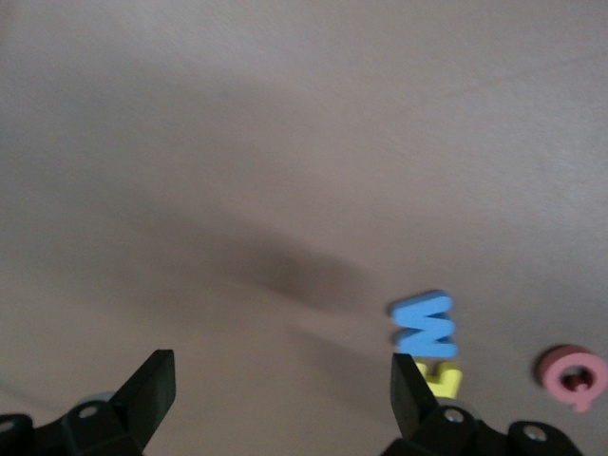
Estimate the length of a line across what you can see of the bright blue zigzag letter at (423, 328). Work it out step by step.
Actual size ≈ 3.6 cm
Opposite edges: (420, 295), (427, 355)
Apparent size = √((427 − 420)² + (355 − 295)²) = 60 px
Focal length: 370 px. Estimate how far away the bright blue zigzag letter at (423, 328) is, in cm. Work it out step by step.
Distance from the camera = focal length × actual size ÷ apparent size = 370 × 3.6 ÷ 60 = 22.2 cm
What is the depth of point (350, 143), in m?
0.192
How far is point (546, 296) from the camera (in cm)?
20.1
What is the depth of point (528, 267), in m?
0.198
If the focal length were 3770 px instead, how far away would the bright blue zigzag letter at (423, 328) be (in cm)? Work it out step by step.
Distance from the camera = focal length × actual size ÷ apparent size = 3770 × 3.6 ÷ 60 = 226.2 cm
